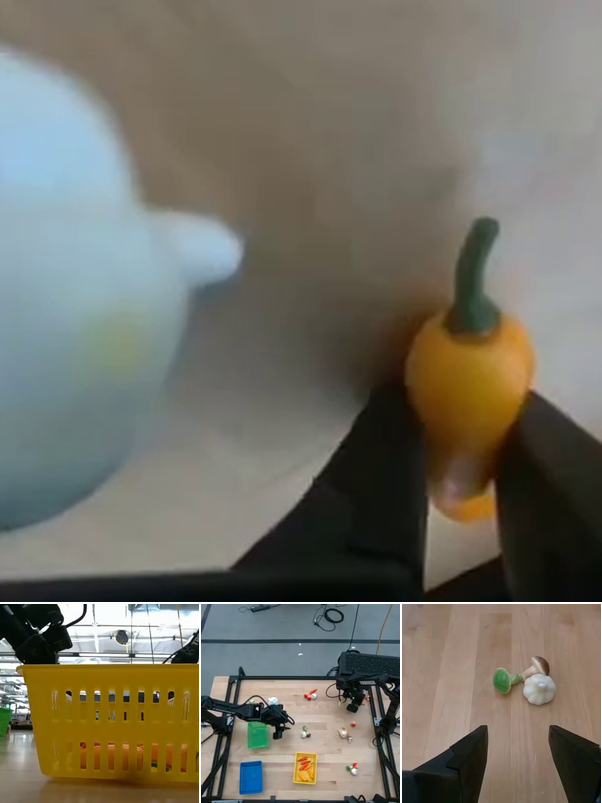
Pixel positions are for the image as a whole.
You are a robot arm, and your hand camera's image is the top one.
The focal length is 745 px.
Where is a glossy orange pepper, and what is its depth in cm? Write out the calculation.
Location: (467, 366)
Edge pixels: (409, 349), (532, 387)
Size in pixels = sqrt((532 - 409)^2 + (387 - 349)^2) = 129 px
Physical size: about 1.7 cm
Distance = focal length * physical size / size in pixels = 745 * 1.7 / 129 = 9.8 cm
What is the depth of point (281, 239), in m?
0.085
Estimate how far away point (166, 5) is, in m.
0.063
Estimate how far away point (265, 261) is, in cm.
8.6
